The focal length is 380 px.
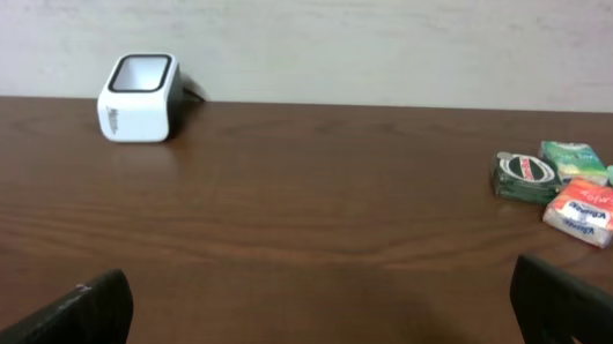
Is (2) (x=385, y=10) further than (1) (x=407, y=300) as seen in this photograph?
Yes

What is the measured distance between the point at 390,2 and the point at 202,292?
0.452 meters

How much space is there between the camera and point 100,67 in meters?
0.596

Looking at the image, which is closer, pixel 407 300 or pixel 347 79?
pixel 407 300

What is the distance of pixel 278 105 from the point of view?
60.7 centimetres

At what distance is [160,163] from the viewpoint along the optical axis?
45.8 centimetres

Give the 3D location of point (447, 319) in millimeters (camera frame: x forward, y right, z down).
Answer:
(279, 104, 109)

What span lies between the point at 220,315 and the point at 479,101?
519mm

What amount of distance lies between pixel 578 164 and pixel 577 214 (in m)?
0.099

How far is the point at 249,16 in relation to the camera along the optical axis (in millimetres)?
543

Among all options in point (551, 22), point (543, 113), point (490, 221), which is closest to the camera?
point (490, 221)

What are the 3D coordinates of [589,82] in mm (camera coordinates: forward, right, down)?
(575, 445, -141)

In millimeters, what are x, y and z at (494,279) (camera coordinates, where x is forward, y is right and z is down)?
(310, 155, 89)

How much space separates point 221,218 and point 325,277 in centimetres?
12.4

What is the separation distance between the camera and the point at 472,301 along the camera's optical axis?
0.958 ft

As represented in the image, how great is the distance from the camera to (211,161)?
465mm

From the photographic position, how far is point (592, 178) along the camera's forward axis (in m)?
0.394

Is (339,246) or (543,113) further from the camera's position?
(543,113)

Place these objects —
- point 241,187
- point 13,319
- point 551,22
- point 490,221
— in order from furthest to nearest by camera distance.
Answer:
point 551,22 → point 241,187 → point 490,221 → point 13,319

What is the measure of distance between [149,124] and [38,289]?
0.790 feet

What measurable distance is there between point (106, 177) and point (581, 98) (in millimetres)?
702

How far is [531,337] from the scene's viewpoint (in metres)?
0.087

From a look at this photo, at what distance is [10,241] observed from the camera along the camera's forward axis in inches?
13.56
